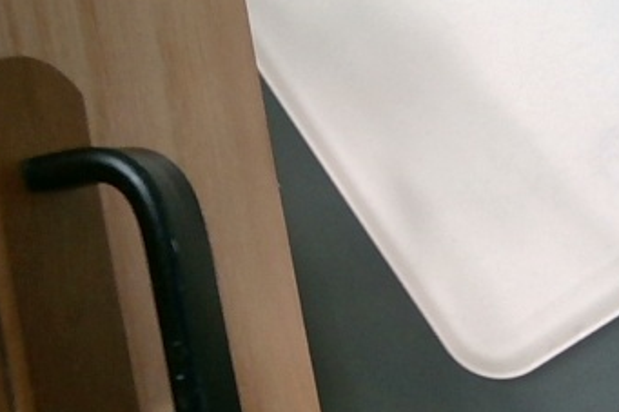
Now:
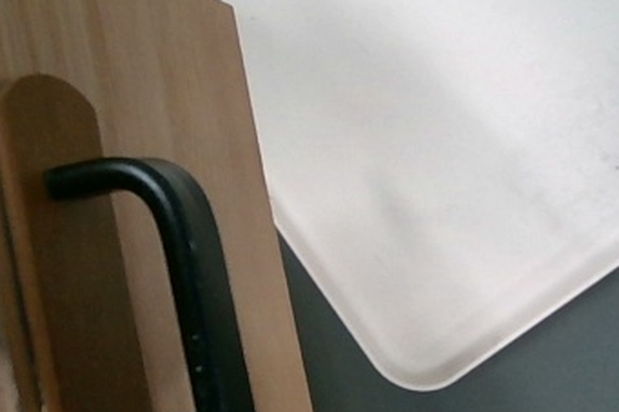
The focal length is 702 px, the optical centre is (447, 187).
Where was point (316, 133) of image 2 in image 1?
[392, 107]
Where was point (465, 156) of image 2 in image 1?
[550, 135]
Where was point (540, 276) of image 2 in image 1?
out of view
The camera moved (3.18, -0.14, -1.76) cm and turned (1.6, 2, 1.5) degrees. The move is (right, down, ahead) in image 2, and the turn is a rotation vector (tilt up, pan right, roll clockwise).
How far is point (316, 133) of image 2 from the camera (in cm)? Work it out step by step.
Same point in image 1: (392, 107)
Lens distortion: small
Corrected for the turn = (392, 107) rotated by (-1.6, -2, -1.5) degrees = (366, 128)
Disparity in x = 366 - 316 = 50 px
Pixels from centre = 366 - 447 = -81 px
Depth = (focal length * move right - pixels from centre * move ahead) / disparity = (702 * 3.18 - (-81) * (-1.76)) / 50 = (2232.36 - 142.56) / 50 = 2089.8 / 50 = 41.8 cm
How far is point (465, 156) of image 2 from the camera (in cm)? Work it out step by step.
Same point in image 1: (550, 135)
Lens distortion: small
Corrected for the turn = (550, 135) rotated by (-1.6, -2, -1.5) degrees = (524, 153)
Disparity in x = 524 - 465 = 59 px
Pixels from centre = 524 - 447 = 77 px
Depth = (focal length * move right - pixels from centre * move ahead) / disparity = (702 * 3.18 - 77 * (-1.76)) / 59 = (2232.36 - (-135.52)) / 59 = 2367.88 / 59 = 40.1 cm
